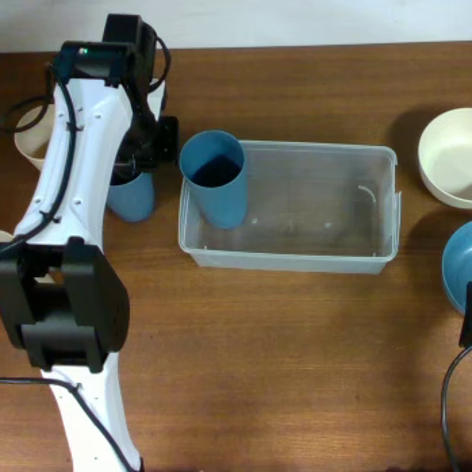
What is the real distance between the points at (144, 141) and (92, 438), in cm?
33.7
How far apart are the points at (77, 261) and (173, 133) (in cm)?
32.6
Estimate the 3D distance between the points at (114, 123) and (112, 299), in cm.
16.9
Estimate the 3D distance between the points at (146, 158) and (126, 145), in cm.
4.2
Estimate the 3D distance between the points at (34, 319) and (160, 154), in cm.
30.5
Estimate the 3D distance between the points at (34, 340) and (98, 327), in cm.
6.2
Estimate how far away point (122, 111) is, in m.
0.601
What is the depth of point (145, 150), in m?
0.759
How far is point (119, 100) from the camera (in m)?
0.592
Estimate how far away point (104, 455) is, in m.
0.628
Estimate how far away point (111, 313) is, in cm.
54.3
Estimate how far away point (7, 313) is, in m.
0.524
